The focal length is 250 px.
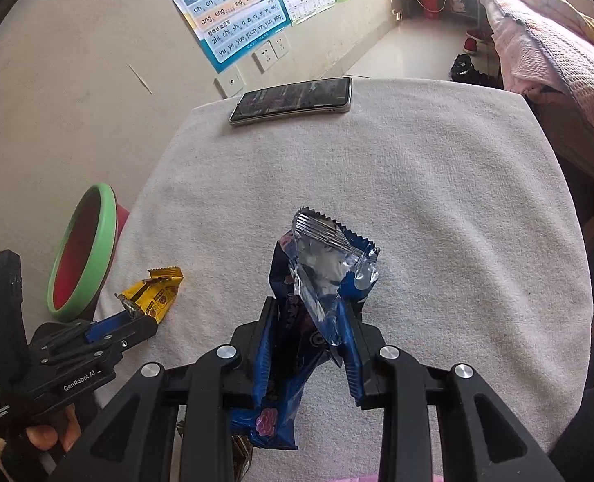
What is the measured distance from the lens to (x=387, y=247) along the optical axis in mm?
177

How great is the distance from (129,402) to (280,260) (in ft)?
0.29

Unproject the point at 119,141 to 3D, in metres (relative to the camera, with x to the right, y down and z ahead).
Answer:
(-0.428, -0.239, 0.458)

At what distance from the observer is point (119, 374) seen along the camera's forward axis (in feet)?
0.66

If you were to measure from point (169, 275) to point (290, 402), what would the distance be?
0.548 ft

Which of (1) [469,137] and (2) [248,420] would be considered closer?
(2) [248,420]

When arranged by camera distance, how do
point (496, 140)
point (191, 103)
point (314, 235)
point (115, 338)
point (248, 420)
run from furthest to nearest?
point (191, 103)
point (496, 140)
point (115, 338)
point (314, 235)
point (248, 420)

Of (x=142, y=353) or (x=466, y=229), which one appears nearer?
(x=466, y=229)

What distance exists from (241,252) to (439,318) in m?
0.17

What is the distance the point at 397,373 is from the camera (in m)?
0.06

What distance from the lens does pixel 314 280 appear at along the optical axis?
0.355 feet

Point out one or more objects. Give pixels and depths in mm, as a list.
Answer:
- bin [109,222]: 284 mm
- yellow wrapper [158,291]: 203 mm

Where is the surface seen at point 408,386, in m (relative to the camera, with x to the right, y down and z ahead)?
(0.031, 0.040, 0.056)

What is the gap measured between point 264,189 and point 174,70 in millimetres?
544

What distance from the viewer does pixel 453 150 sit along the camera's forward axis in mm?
193

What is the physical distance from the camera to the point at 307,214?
0.411 ft

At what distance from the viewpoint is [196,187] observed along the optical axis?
0.906ft

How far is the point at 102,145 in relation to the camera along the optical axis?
42.4 cm
